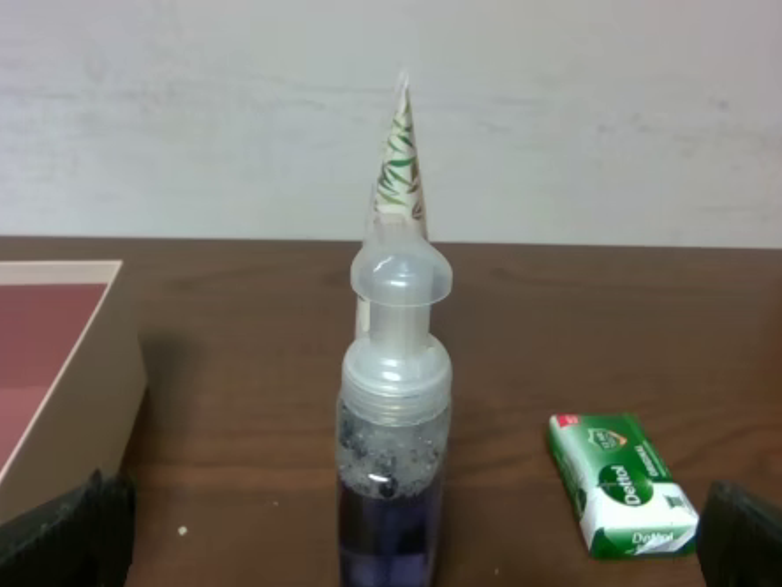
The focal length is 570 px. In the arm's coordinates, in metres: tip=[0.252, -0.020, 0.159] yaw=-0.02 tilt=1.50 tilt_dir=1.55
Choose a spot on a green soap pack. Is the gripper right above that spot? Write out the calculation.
Green soap pack: at (636, 513)
Spot straight below the gripper: below the picture
Offset right in the picture ≈ 0.111 m
Offset up in the picture ≈ 0.135 m
Picture right, in the arm's axes = (cos(yaw), sin(yaw)) = (cos(-0.02), sin(-0.02)) = (1.000, -0.020)
Picture up, in the arm's axes = (-sin(yaw), cos(yaw)) = (0.020, 1.000)
Move = offset right × picture right + offset up × picture up = 0.111 × (1.000, -0.020) + 0.135 × (0.020, 1.000) = (0.114, 0.133) m
New position = tip + move = (0.252, -0.020) + (0.114, 0.133) = (0.366, 0.113) m
Length of the move = √(0.114² + 0.133²) = 0.175 m
Lined up (within 0.02 m)? 0.175 ≥ 0.02, so no
